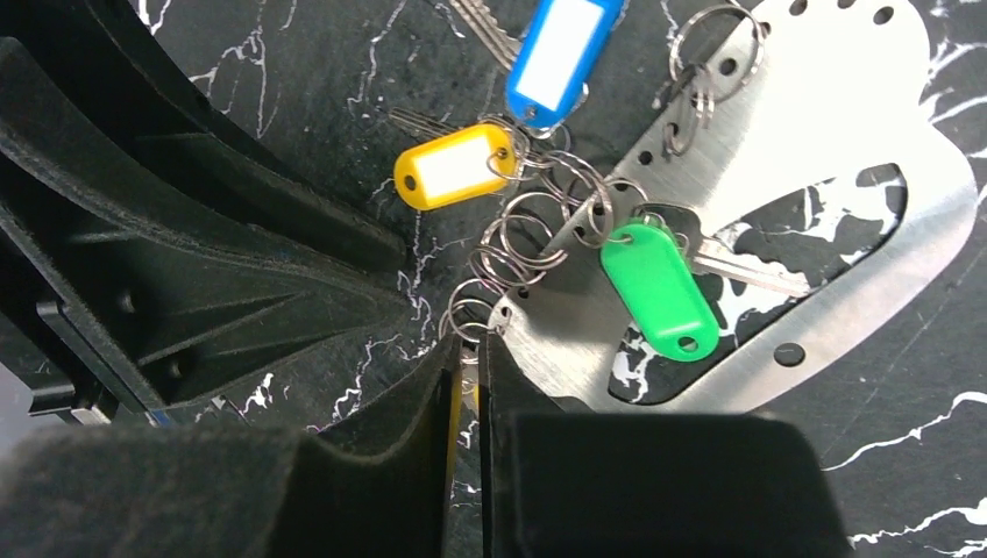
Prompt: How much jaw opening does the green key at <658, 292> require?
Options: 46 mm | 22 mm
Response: 22 mm

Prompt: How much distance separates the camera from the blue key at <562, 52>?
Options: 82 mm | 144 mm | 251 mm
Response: 144 mm

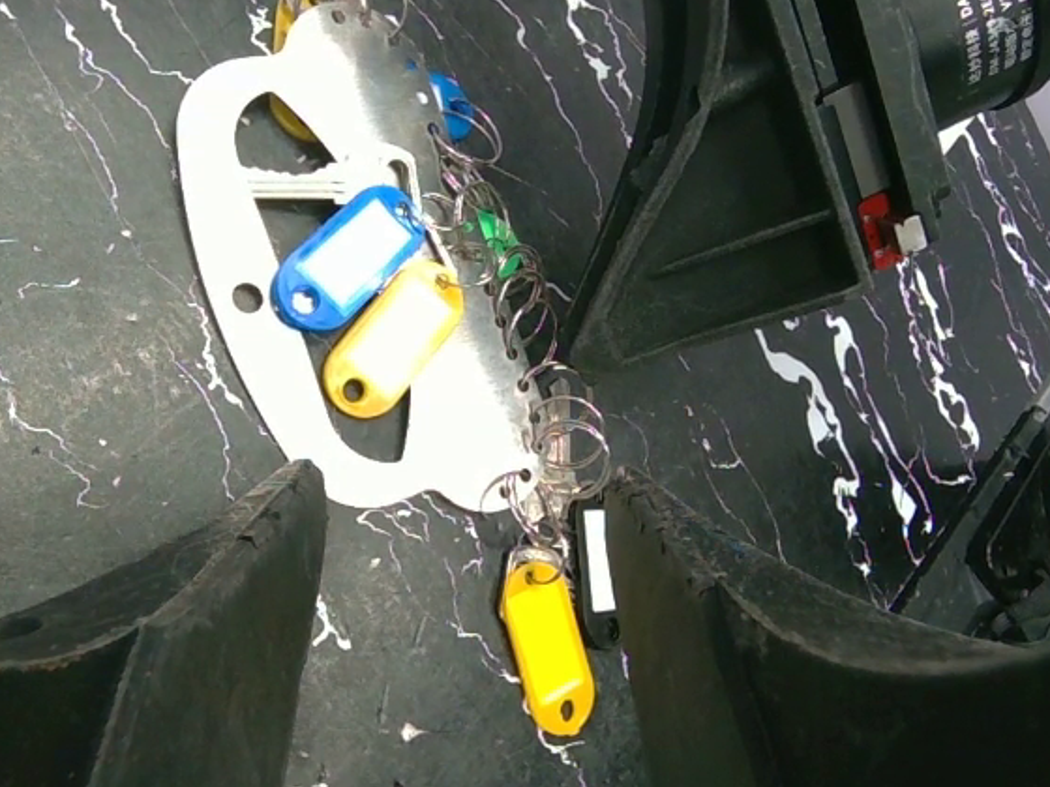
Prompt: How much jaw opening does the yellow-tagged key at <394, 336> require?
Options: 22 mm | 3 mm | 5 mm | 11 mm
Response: 22 mm

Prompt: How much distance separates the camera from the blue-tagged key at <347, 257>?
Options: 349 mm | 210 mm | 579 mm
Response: 210 mm

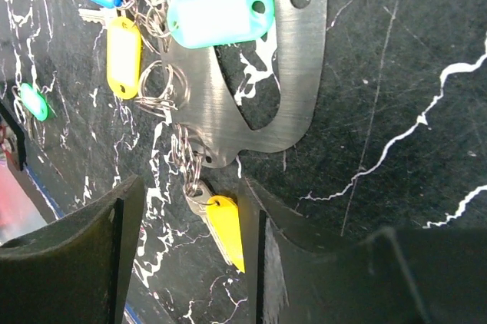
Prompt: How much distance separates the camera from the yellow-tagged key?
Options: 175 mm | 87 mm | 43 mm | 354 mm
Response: 175 mm

